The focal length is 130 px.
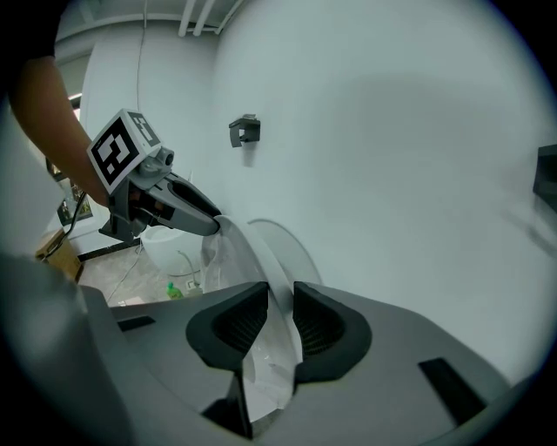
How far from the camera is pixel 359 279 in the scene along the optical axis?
0.378 m

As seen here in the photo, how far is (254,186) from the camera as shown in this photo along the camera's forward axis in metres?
0.727

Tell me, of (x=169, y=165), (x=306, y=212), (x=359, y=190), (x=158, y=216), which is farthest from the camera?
(x=306, y=212)

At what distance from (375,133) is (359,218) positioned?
0.232 metres

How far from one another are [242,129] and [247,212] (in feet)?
1.612

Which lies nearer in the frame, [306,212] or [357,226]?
[357,226]

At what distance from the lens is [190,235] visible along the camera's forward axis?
0.837 m

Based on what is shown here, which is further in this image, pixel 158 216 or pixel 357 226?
pixel 357 226

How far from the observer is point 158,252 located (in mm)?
749

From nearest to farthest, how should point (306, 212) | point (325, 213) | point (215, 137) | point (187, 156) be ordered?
1. point (325, 213)
2. point (306, 212)
3. point (215, 137)
4. point (187, 156)

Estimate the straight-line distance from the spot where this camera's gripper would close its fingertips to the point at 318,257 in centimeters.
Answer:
43.1

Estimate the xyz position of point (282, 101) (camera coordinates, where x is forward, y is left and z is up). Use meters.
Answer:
(0.433, -0.011, 0.487)

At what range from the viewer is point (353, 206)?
35.2cm

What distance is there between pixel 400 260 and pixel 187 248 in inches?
45.41

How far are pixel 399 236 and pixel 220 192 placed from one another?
1303 mm

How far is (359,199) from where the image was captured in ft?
1.103

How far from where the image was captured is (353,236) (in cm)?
37.1

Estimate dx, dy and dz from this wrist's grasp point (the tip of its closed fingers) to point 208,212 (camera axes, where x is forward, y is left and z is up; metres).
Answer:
(0.098, 0.111, 0.065)

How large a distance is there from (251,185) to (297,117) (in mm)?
448

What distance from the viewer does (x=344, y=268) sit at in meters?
0.418

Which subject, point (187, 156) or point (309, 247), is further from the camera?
point (187, 156)

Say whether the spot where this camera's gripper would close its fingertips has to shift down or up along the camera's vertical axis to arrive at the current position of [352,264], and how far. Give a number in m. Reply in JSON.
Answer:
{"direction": "down", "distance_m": 0.091}

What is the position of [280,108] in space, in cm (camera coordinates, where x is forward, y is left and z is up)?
(45.1, -0.4, 46.3)

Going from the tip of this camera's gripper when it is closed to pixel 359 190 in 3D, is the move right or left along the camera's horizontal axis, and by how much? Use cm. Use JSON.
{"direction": "right", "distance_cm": 22.9}

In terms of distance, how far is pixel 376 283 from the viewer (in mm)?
335

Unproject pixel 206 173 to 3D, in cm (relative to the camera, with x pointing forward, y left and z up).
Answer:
(142.8, 87.8, 56.2)

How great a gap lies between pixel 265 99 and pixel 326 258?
29.59 inches
